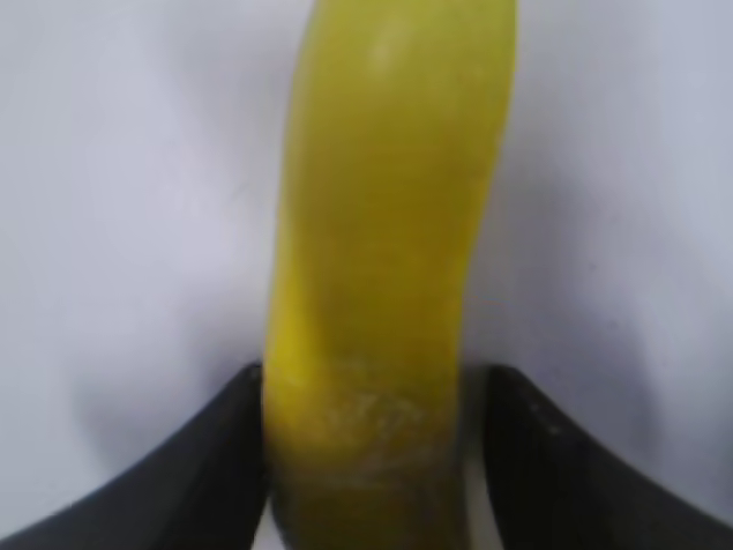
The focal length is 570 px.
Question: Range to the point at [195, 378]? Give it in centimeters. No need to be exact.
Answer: 13 centimeters

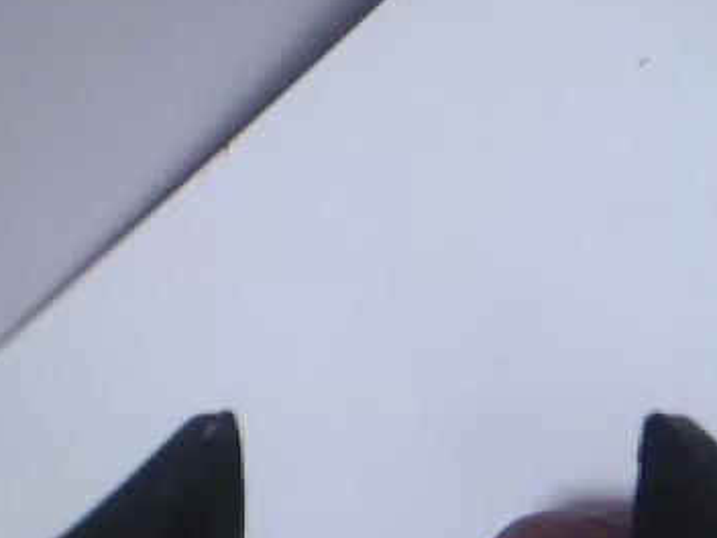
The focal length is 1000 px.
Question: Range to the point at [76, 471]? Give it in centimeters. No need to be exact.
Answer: 46 centimeters

